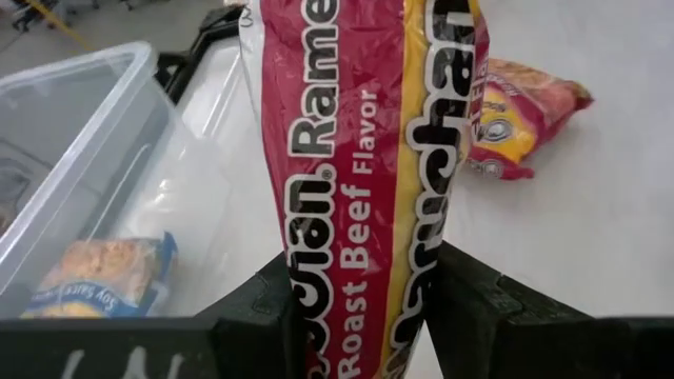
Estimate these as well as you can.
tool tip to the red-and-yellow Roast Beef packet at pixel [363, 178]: 1.9 in
